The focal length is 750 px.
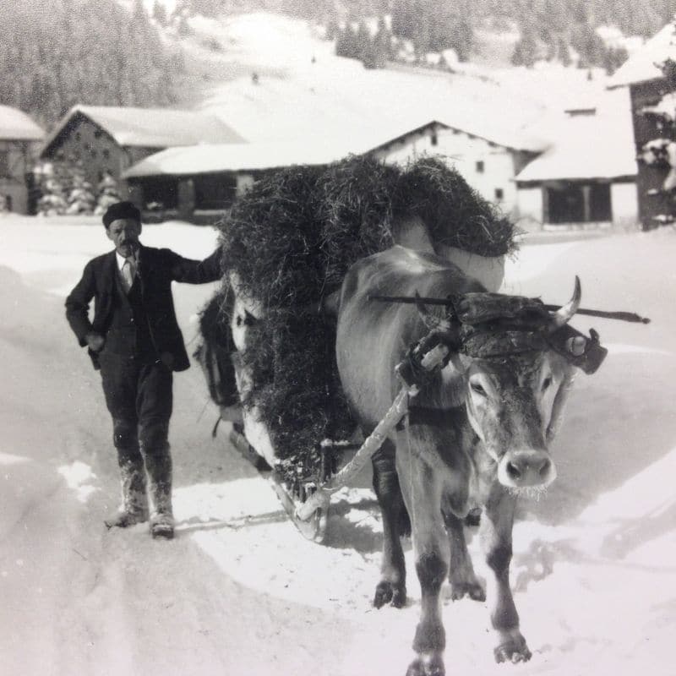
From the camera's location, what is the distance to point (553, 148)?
146 inches

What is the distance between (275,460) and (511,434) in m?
1.53

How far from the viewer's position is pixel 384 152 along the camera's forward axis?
3660 mm

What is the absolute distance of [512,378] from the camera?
2.24 meters

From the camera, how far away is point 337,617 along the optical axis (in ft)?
9.70

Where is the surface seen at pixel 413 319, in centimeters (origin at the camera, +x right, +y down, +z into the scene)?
(27, -7, 273)

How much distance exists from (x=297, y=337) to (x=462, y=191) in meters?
1.03

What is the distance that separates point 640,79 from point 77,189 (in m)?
2.87

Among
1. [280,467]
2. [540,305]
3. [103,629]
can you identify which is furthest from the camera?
[280,467]

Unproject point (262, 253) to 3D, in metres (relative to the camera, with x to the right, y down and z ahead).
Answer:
(-0.34, -0.38, 3.41)

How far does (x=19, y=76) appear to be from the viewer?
12.4ft

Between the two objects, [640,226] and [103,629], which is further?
[640,226]

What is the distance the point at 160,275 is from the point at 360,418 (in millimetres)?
1129

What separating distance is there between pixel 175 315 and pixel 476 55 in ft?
6.67

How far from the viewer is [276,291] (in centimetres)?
339

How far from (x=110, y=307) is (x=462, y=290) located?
164 centimetres

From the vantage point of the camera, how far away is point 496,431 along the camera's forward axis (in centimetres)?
223

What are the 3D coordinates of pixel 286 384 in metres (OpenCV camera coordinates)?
(-0.23, 0.21, 3.38)

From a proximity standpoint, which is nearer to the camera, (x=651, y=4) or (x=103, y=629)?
(x=103, y=629)

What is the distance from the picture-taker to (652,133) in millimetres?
3809

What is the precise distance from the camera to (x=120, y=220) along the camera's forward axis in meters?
3.41

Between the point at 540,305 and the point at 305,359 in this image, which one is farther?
the point at 305,359

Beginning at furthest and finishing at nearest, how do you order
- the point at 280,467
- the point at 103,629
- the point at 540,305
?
the point at 280,467 → the point at 103,629 → the point at 540,305
